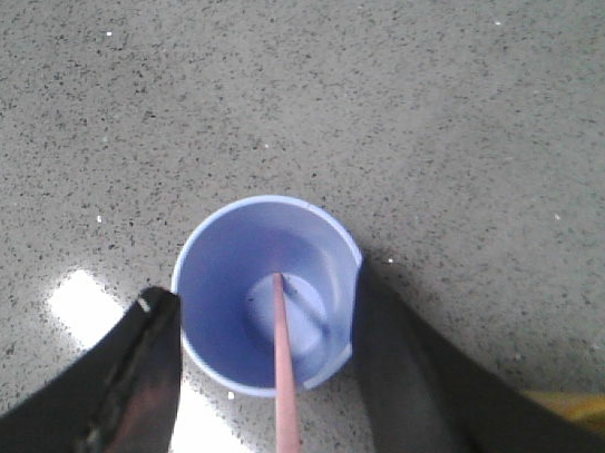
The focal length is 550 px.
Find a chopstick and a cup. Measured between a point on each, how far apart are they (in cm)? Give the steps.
Chopstick: pixel (281, 354), depth ≈ 21.4 cm
Cup: pixel (224, 321), depth ≈ 27.2 cm
Gap in the image plane ≈ 2.5 cm
Depth gap = 27.2 − 21.4 = 5.8 cm
Straight-line distance = √(gap in the image plane² + depth gap²) = √(2.5² + 5.8²) = 6.3 cm
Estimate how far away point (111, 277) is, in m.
0.333
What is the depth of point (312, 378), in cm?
20.3
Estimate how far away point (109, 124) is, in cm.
37.0
